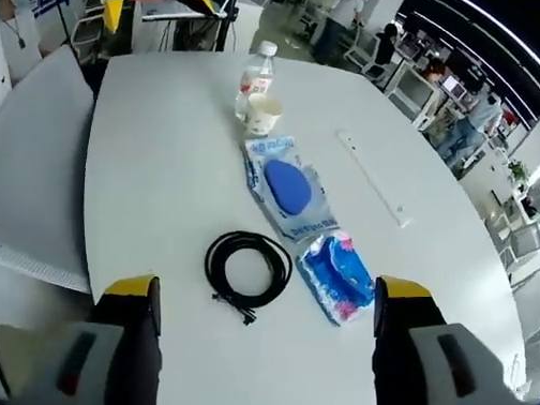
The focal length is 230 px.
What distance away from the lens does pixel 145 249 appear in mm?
269

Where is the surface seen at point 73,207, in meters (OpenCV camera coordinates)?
(-0.304, 0.018, 0.252)

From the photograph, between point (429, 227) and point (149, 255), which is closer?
point (149, 255)

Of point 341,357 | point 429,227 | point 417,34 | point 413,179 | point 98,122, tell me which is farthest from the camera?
point 417,34

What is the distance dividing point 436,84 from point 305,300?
2408mm

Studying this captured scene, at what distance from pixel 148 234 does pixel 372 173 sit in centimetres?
50.8

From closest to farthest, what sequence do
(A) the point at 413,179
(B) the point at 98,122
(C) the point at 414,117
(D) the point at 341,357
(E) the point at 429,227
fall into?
1. (D) the point at 341,357
2. (B) the point at 98,122
3. (E) the point at 429,227
4. (A) the point at 413,179
5. (C) the point at 414,117

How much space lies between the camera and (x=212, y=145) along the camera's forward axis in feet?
1.337

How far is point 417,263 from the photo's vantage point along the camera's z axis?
413mm

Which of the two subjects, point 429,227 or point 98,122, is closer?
point 98,122

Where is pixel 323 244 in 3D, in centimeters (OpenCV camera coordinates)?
(8.1, 6.6, 33.7)

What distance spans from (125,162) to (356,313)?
44.6 cm

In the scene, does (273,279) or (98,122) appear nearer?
(273,279)

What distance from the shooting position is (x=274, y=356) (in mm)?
247

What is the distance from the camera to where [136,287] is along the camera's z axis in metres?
0.088

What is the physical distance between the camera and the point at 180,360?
0.208 meters

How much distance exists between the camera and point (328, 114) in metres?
0.618

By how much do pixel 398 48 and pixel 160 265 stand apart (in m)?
3.901

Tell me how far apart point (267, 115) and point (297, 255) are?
24.3 centimetres

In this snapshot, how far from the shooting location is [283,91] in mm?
611

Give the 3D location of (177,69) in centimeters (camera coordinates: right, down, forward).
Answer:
(-26.4, -37.3, 51.9)

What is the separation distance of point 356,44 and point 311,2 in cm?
224.1

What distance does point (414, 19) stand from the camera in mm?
2071
